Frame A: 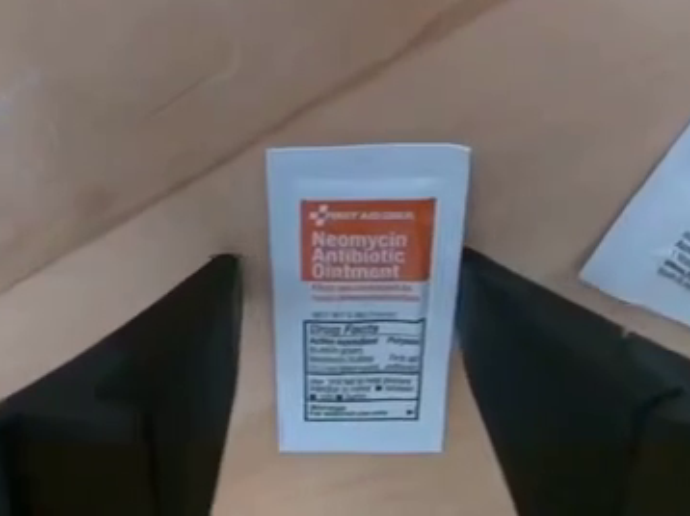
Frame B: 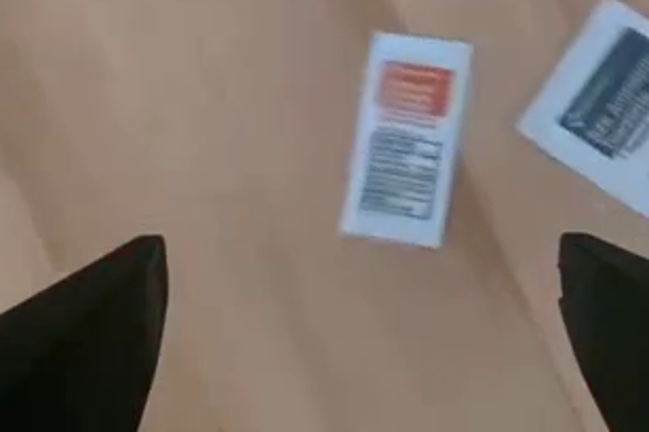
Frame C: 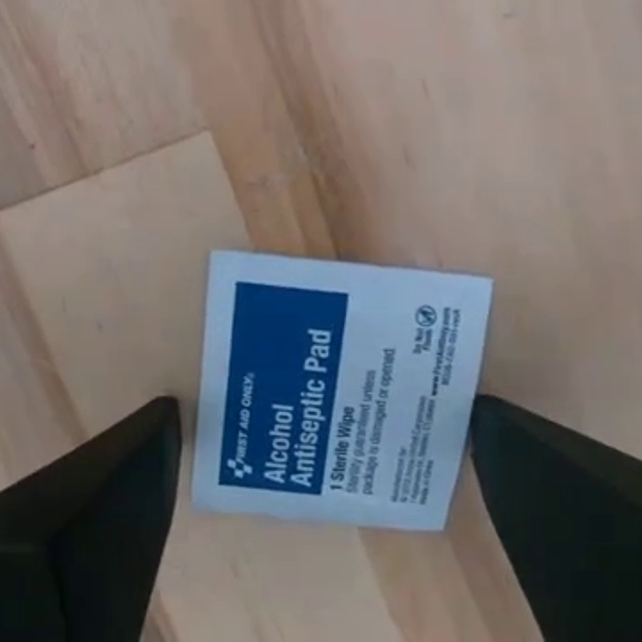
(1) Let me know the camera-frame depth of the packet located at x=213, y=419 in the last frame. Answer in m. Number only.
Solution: 0.105
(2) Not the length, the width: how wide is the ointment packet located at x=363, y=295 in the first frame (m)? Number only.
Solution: 0.030
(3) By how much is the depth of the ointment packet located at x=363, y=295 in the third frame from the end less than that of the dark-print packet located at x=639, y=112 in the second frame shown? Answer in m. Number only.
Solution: 0.101
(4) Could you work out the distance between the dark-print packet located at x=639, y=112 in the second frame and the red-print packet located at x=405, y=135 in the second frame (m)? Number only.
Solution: 0.070
